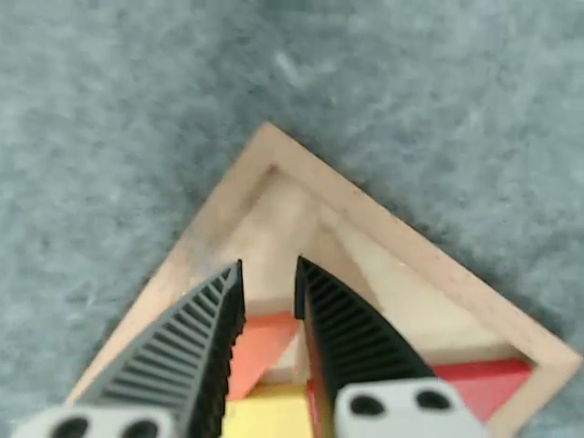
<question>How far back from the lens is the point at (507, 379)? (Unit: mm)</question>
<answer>130 mm</answer>
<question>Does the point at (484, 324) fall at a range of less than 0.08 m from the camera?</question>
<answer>No</answer>
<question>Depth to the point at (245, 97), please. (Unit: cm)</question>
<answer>13.3 cm</answer>
